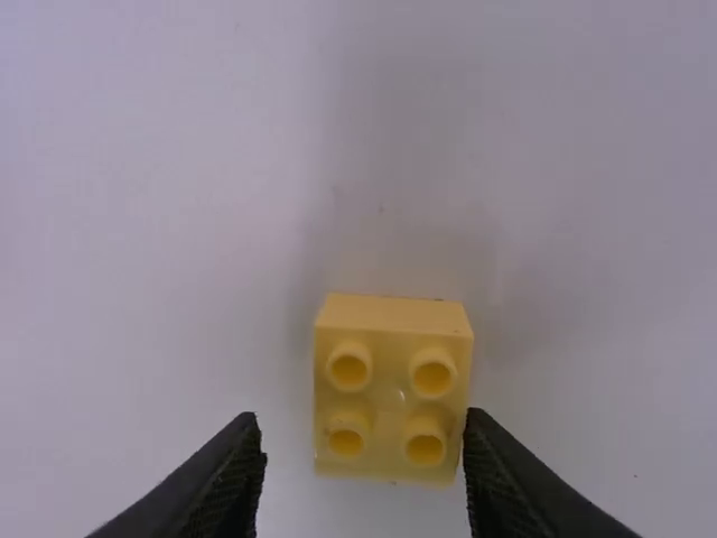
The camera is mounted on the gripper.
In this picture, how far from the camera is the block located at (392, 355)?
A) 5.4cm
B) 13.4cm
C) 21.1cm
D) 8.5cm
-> D
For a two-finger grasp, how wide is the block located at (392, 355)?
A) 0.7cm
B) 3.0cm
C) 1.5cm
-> B
